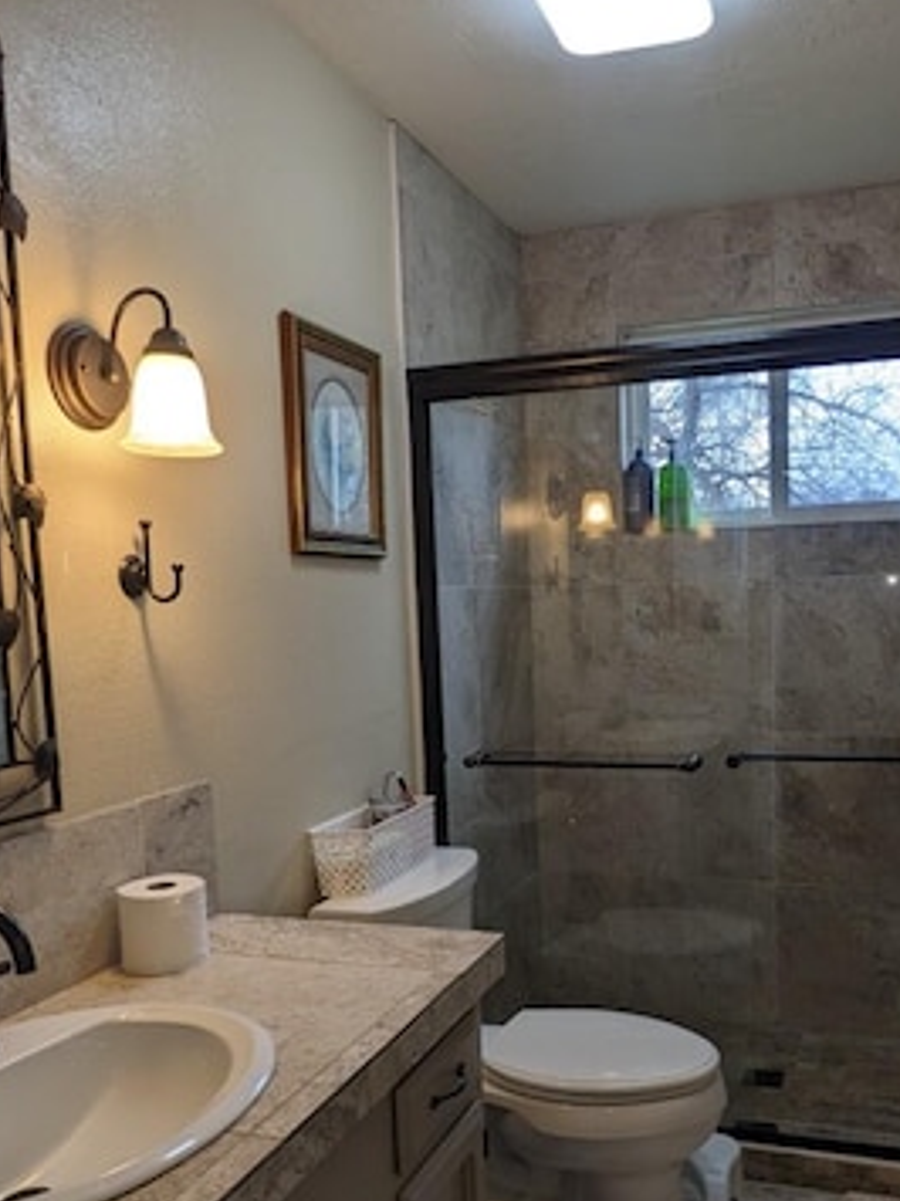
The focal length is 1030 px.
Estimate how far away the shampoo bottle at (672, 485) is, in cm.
296.7
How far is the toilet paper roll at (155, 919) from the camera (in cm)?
145.9
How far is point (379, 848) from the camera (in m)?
2.081
